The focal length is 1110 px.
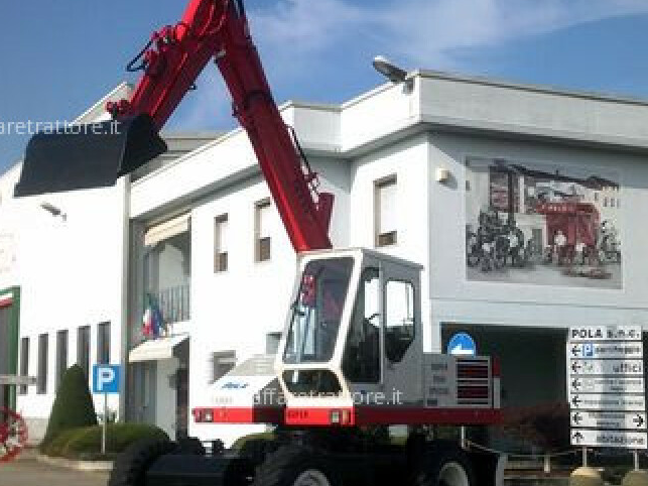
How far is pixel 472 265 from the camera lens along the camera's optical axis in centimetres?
2193

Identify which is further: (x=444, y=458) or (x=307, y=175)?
(x=307, y=175)

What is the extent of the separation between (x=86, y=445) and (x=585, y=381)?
12.9 metres

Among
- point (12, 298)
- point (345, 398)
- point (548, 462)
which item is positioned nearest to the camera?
point (345, 398)

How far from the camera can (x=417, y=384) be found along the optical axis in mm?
13090

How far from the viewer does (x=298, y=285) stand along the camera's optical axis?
12728 millimetres

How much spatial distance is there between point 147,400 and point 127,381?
2.96 feet

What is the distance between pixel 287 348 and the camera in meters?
12.6

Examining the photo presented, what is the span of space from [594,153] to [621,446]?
26.8 feet

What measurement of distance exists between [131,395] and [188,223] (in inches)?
271

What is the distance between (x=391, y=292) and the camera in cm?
1283

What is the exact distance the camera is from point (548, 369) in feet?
89.2

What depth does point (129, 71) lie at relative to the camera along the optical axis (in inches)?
572

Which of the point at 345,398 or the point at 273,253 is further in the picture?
the point at 273,253

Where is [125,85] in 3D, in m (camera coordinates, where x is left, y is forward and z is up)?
(4.88, 27.48, 3.88)

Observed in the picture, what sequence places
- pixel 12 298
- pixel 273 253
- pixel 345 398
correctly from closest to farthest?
pixel 345 398 → pixel 273 253 → pixel 12 298

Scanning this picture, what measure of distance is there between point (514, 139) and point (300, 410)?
11772 millimetres

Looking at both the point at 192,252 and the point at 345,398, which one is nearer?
the point at 345,398

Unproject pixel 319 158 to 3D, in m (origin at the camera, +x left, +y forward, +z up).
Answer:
(0.09, 24.30, 1.83)

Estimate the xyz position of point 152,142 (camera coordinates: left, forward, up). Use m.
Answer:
(2.11, 13.77, 1.24)

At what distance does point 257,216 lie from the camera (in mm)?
26674

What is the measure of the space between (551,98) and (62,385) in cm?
1558

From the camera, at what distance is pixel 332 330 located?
40.6ft
